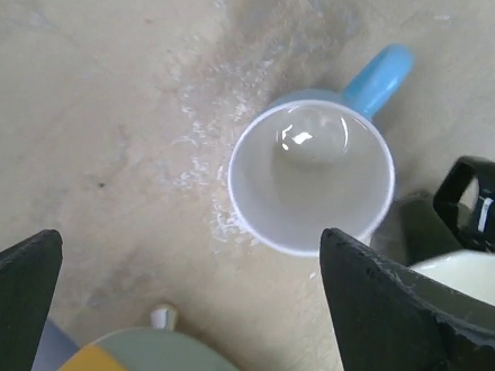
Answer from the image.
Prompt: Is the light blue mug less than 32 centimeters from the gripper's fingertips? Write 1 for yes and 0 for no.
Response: 1

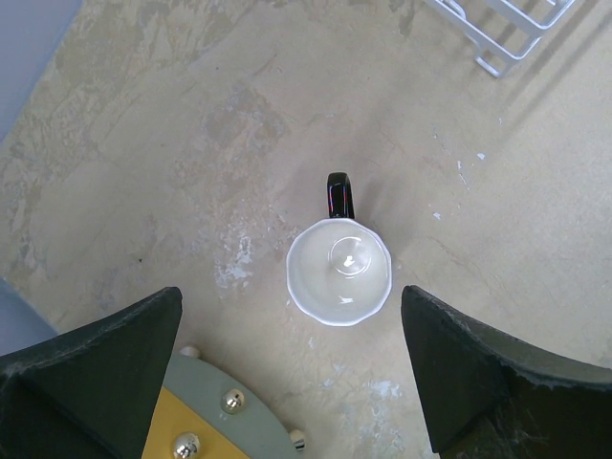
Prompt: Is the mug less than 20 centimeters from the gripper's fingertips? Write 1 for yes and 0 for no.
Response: 0

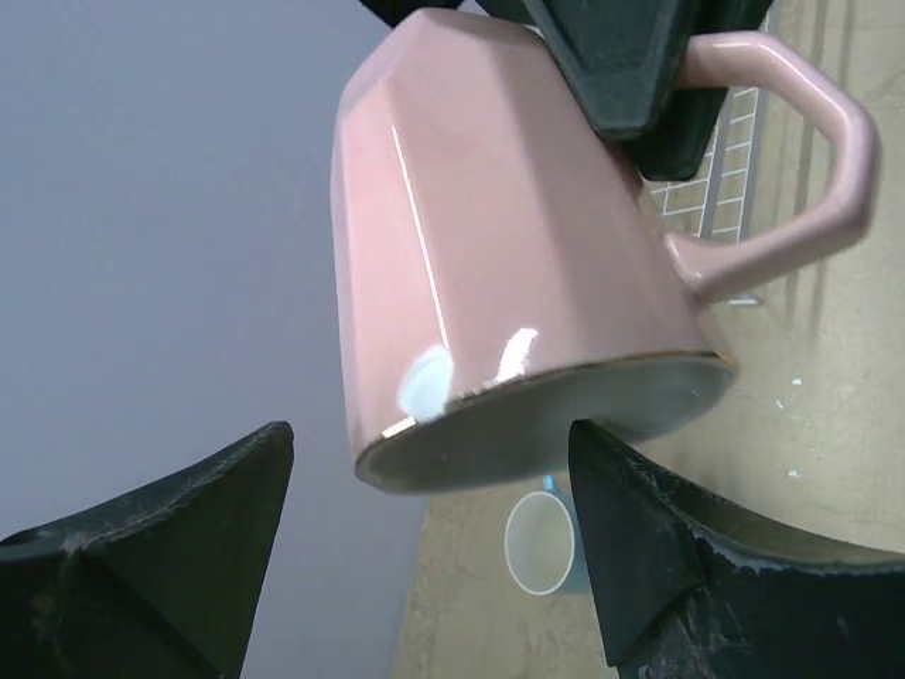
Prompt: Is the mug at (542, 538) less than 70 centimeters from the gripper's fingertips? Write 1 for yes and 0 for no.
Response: 1

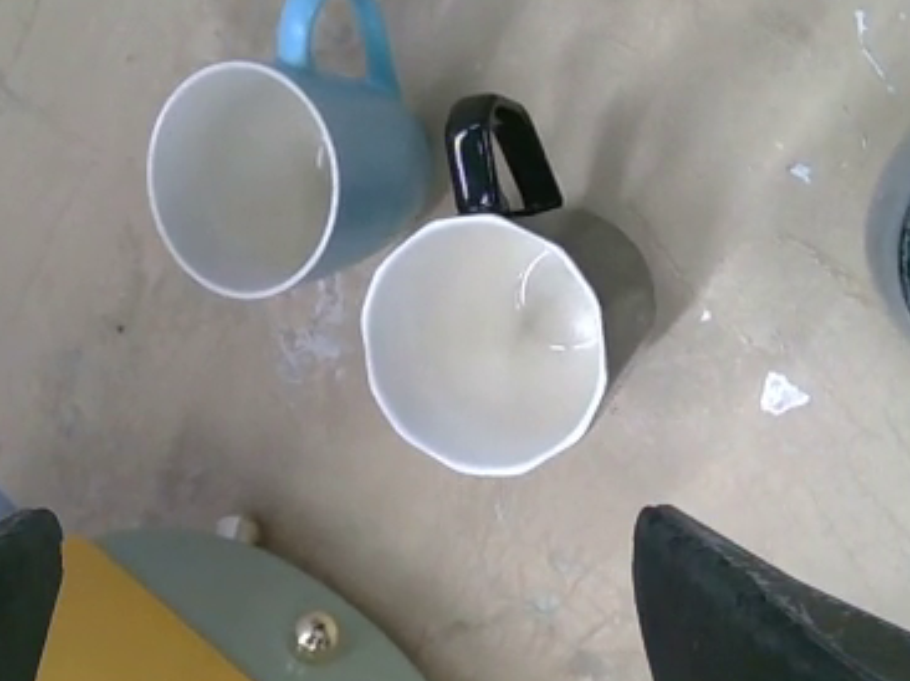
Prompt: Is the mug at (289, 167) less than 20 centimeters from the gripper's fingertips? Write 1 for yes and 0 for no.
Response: 0

